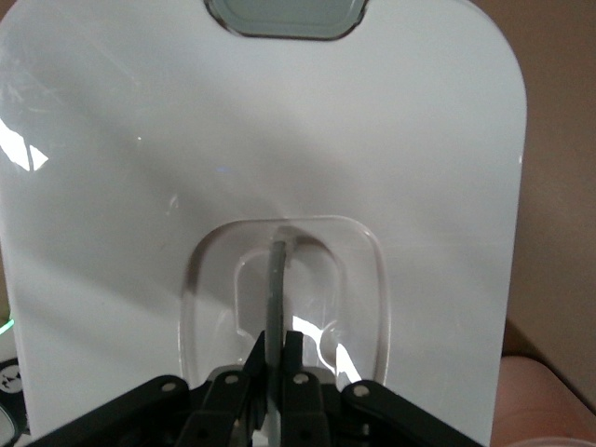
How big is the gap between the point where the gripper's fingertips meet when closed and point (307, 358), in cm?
1.6

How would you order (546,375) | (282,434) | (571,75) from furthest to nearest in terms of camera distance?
(546,375), (571,75), (282,434)

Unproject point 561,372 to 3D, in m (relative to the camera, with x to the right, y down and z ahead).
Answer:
(0.317, 0.177, 0.436)

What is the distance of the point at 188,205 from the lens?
0.500 ft

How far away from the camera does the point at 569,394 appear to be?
1.330ft

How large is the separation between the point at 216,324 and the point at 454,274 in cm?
11.6

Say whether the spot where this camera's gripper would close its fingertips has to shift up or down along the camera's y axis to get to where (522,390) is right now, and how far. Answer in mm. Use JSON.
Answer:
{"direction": "down", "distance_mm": 112}

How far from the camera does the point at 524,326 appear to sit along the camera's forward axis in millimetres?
422

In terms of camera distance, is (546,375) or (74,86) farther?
(546,375)

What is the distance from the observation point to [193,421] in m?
0.09

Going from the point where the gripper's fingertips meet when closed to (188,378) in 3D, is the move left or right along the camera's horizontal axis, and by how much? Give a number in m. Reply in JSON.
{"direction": "left", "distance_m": 0.042}

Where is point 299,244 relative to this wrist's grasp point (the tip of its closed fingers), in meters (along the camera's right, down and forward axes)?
(0.010, -0.054, 0.002)

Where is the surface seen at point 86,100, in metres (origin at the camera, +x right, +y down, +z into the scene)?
(-0.081, -0.048, 0.135)

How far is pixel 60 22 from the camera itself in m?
0.13

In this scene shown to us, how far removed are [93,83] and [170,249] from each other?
7.0 cm

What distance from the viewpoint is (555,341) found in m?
0.42

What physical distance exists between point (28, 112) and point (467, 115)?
0.18 meters

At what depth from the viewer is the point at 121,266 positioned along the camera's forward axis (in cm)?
15.1

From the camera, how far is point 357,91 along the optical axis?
5.91 inches

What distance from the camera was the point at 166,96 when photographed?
14.0 centimetres

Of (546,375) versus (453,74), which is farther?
(546,375)

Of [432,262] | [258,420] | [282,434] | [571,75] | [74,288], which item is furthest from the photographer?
[571,75]

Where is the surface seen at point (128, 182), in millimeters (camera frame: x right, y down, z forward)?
(-70, -18, 145)

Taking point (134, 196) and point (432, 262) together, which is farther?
point (432, 262)

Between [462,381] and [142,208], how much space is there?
0.18 meters

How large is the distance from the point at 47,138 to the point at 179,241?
0.06 m

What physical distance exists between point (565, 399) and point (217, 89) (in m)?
0.46
